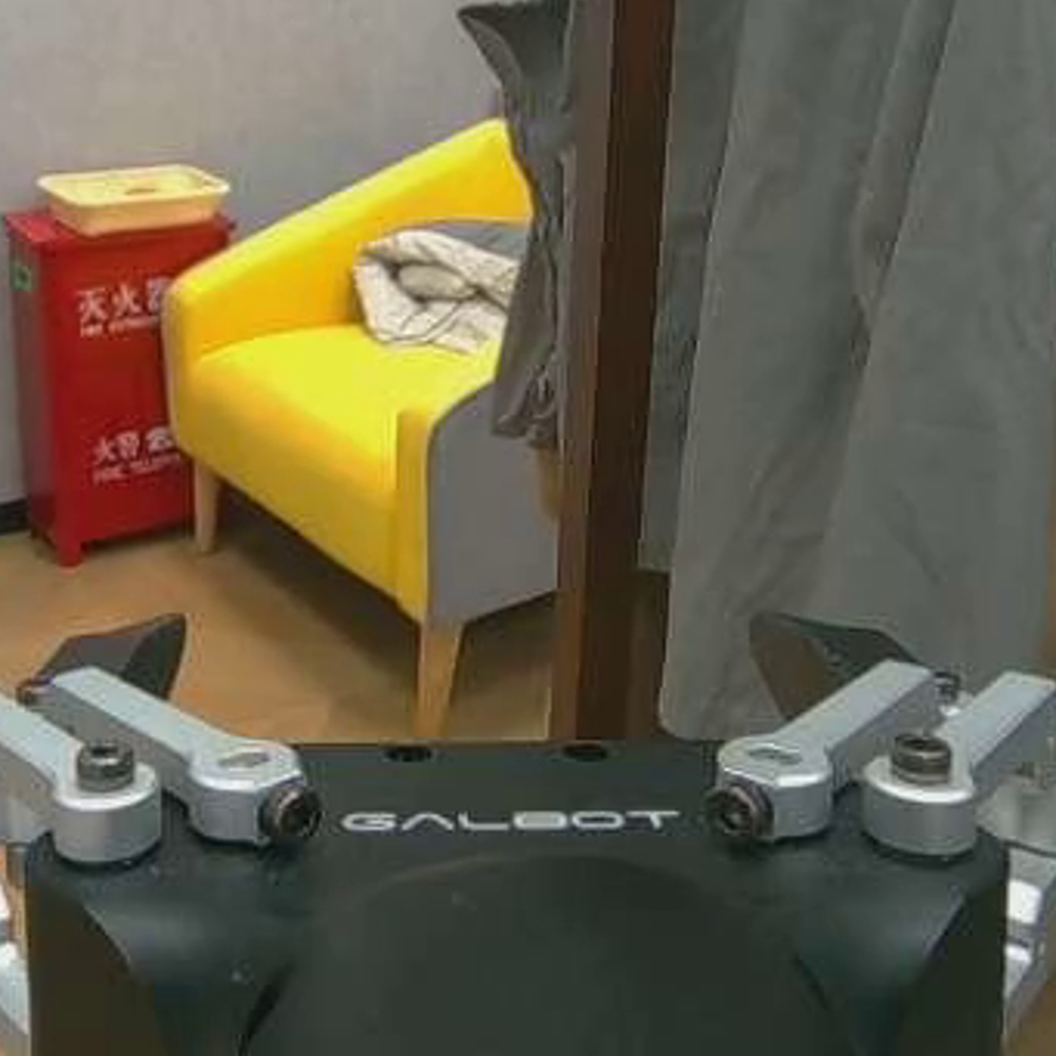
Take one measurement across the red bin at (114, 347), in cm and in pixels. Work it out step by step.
Actual span ≈ 52.3 cm
Edges: (108, 538), (118, 235)
Span in the image = √((118 - 108)² + (538 - 235)²) = 303 px
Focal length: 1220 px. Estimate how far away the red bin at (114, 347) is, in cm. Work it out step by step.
Distance = focal length × actual span / span in the image = 1220 × 52.3 / 303 = 210.6 cm
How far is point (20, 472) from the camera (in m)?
2.17
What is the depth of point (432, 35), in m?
2.44
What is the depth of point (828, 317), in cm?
56.9
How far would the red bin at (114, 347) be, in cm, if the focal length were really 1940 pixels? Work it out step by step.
Distance = focal length × actual span / span in the image = 1940 × 52.3 / 303 = 334.9 cm
